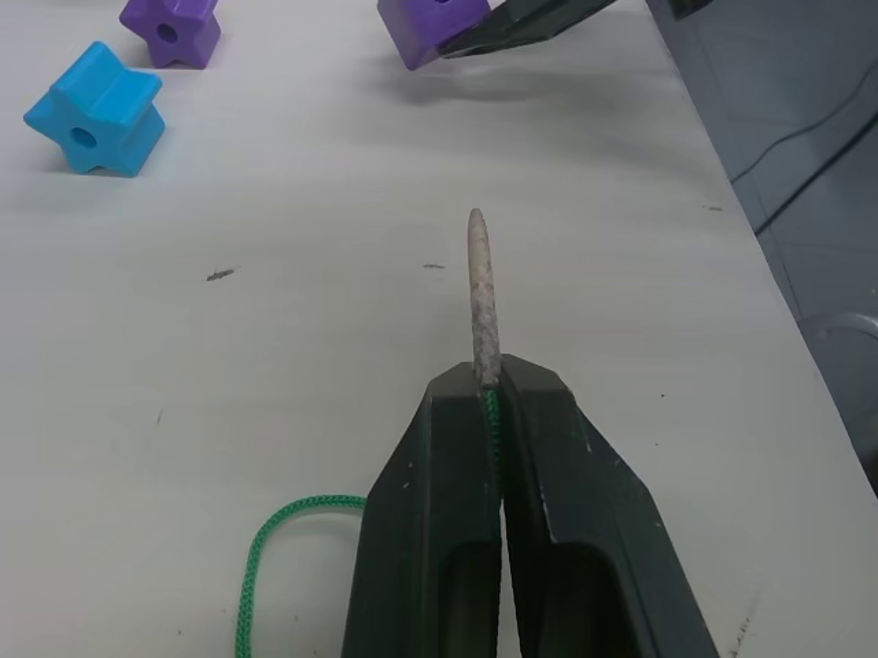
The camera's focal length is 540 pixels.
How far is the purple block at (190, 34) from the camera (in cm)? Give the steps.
Real span ≈ 3.4 cm
Edges: (136, 34), (220, 34)
Span in the image = 220 - 136 = 84 px
Depth = focal length × real span / span in the image = 540 × 3.4 / 84 = 21.9 cm
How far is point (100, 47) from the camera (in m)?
0.175
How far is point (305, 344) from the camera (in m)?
0.149
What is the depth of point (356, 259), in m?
0.167
